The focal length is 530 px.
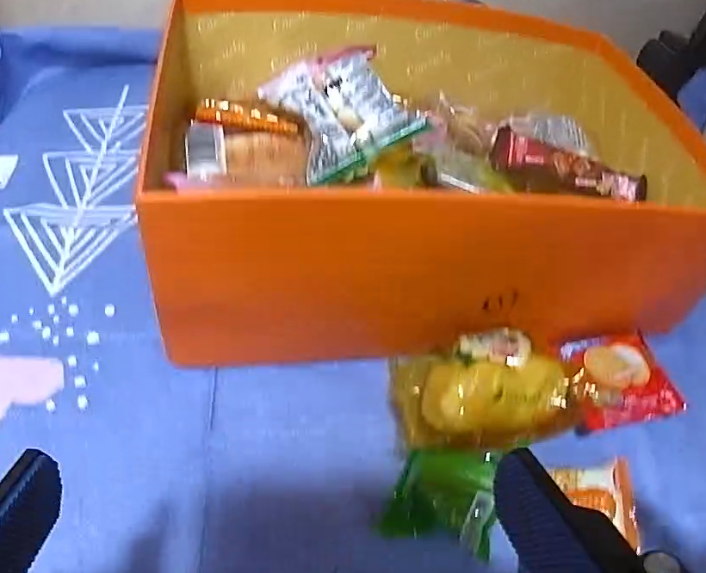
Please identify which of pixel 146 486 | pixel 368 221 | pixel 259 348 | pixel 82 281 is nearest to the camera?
pixel 368 221

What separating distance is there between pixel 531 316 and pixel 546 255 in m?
0.05

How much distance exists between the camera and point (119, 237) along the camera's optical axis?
0.990 ft

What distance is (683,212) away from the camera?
219mm

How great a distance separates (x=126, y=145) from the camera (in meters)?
0.36

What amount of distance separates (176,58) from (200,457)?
0.21m

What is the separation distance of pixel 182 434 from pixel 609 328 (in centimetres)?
24.8

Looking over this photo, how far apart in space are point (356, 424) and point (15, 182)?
28.9 centimetres

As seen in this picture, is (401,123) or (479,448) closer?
(479,448)

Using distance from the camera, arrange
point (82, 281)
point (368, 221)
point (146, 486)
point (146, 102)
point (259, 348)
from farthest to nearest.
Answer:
point (146, 102)
point (82, 281)
point (259, 348)
point (146, 486)
point (368, 221)

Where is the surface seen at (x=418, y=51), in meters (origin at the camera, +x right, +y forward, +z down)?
(0.052, 0.363, -0.173)

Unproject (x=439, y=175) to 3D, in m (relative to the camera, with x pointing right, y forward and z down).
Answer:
(0.050, 0.294, -0.062)

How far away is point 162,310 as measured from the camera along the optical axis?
0.21 meters

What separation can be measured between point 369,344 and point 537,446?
10.6 centimetres

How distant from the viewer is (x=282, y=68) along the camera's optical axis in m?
0.35

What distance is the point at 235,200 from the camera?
172 mm

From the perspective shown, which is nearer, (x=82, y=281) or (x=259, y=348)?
(x=259, y=348)

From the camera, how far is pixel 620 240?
22.6 centimetres

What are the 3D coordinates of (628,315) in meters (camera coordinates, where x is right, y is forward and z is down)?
(0.166, 0.287, 0.015)

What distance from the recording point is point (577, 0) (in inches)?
19.02

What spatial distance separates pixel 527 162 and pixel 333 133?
5.91 inches

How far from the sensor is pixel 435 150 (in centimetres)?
31.8

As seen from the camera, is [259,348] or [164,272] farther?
[259,348]
